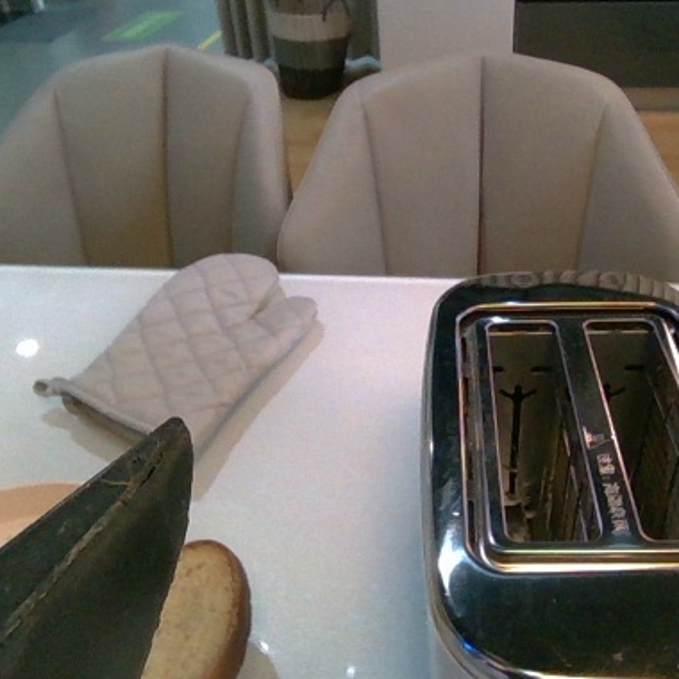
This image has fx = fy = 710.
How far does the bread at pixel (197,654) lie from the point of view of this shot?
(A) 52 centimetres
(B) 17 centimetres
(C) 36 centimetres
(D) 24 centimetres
C
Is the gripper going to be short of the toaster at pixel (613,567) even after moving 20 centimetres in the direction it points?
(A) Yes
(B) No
B
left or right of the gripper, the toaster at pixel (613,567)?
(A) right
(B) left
A
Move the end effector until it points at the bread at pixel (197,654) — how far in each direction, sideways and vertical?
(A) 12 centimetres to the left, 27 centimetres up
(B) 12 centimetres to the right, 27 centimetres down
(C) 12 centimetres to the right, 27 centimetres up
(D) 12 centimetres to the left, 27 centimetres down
D
